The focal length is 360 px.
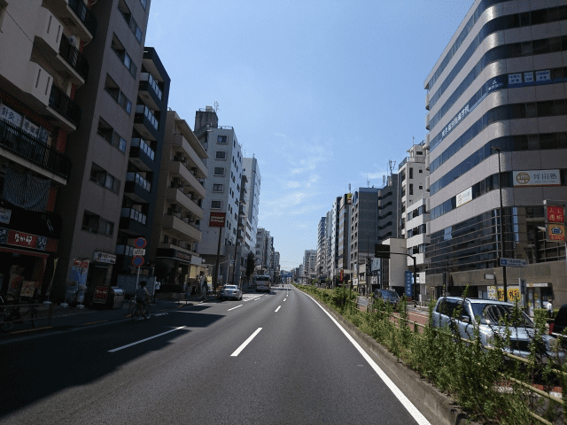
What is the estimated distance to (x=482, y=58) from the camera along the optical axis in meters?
36.4

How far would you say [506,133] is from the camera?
32719 millimetres

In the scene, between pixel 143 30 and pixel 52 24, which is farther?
pixel 143 30

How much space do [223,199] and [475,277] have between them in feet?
146

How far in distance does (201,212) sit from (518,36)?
1559 inches

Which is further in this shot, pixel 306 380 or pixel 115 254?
pixel 115 254

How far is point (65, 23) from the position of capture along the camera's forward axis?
20359 mm

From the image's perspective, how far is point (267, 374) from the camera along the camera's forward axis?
21.5 ft

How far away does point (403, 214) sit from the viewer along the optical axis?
262 ft

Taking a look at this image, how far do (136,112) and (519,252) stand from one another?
3498cm

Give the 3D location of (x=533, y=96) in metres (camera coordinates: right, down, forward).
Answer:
(22.88, -10.65, 32.66)

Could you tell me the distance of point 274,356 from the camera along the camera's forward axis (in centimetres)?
827

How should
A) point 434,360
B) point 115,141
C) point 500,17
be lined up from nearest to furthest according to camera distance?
point 434,360
point 115,141
point 500,17

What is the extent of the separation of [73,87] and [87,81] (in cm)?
125

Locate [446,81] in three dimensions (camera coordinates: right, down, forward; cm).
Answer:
(2112, -1700, 4616)

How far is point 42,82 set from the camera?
1698 cm

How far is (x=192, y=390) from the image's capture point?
5.31m

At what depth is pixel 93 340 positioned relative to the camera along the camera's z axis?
951 centimetres

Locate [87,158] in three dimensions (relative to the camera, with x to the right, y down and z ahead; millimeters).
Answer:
(-11766, -3214, 21422)

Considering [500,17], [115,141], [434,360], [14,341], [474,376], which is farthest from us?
[500,17]

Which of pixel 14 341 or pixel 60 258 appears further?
pixel 60 258

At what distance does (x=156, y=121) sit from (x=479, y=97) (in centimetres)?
3228

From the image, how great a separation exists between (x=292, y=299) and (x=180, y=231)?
47.5 ft
